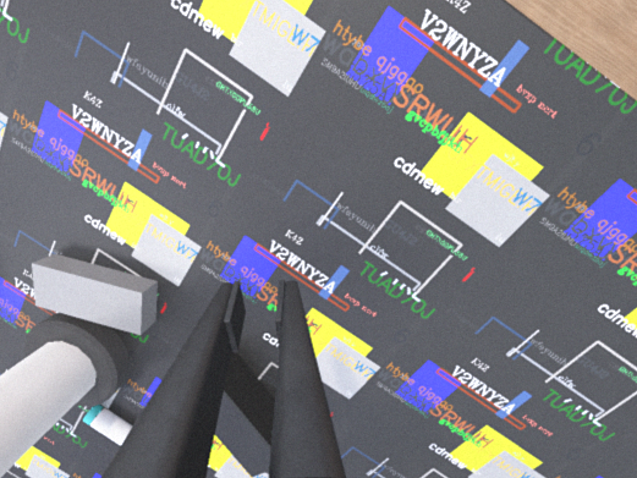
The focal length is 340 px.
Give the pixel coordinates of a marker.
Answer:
[108,423]

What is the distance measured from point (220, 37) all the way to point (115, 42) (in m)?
0.072

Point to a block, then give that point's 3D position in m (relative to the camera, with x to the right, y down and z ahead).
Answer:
(95, 294), at (-0.172, 0.043, 0.257)

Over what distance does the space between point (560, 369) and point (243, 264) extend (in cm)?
24.4

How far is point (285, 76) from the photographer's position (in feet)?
0.689

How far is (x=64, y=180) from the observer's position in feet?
0.830

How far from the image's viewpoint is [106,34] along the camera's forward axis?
216mm

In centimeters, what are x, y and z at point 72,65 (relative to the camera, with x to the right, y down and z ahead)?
(-16.6, -11.7, 22.5)

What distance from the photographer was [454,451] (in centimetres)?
28.5

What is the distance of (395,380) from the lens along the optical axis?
271 millimetres

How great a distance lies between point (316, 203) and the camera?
0.765ft

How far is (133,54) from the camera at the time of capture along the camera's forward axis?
0.217m

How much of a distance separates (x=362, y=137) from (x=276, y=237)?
9.1 centimetres

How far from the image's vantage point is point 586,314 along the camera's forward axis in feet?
0.765

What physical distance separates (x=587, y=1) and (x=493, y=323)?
849 millimetres

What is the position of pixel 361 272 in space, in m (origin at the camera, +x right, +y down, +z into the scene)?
(0.031, 0.024, 0.245)

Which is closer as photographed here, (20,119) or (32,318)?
(20,119)
